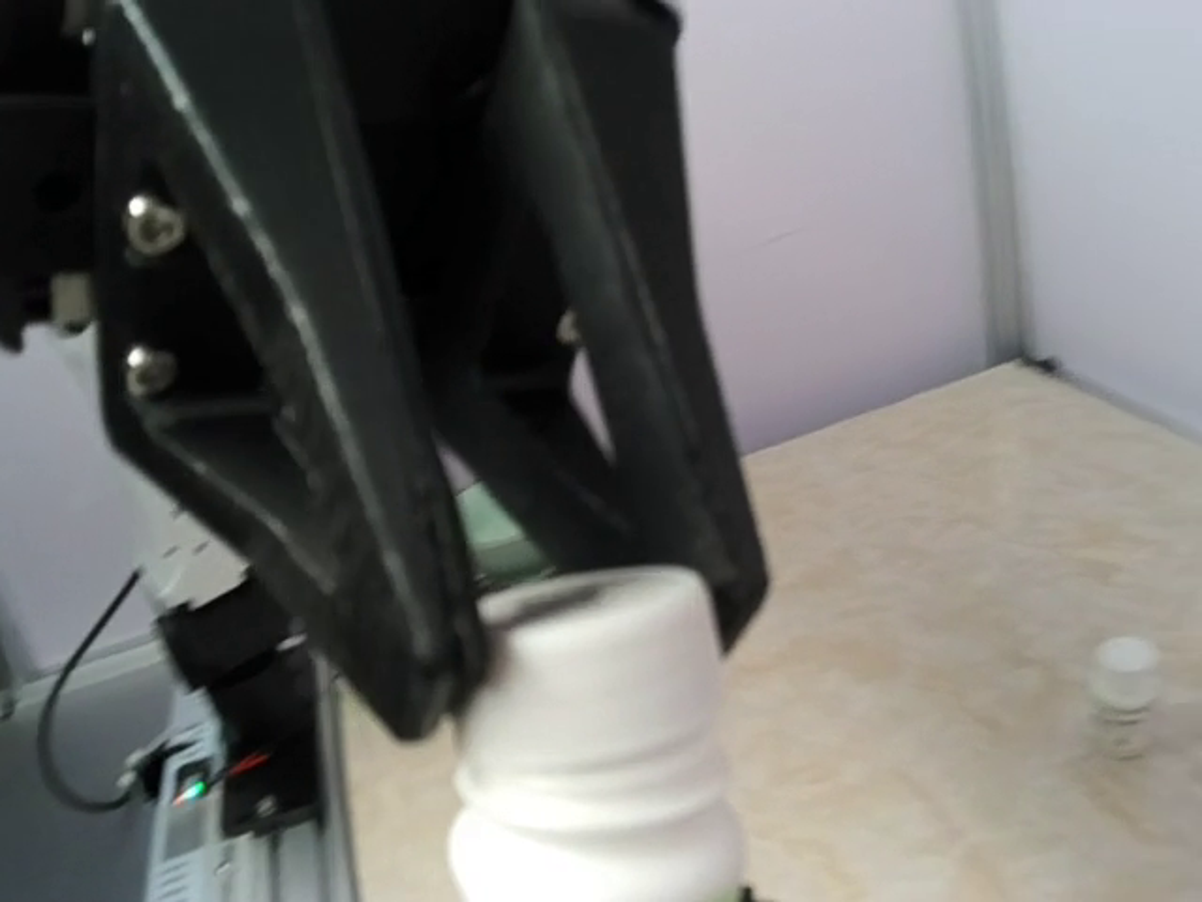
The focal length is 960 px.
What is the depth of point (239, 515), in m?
0.099
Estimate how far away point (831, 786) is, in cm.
49.8
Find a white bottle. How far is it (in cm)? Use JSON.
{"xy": [590, 778], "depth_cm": 7.5}
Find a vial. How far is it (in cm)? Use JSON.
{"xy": [1124, 681], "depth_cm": 44.0}
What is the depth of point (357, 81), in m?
0.108
